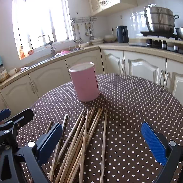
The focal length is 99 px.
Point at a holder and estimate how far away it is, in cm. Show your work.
Pixel: (84, 82)
Edge pixels: (73, 85), (96, 79)
Apparent span = sqrt((96 - 73)^2 + (85 - 79)^2) = 24 px
Real span: about 7.7 cm
Distance from the camera = focal length * real span / apparent span = 99 * 7.7 / 24 = 31.8 cm
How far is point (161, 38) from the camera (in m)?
0.552
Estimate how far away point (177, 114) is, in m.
0.210
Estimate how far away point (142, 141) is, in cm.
17.8
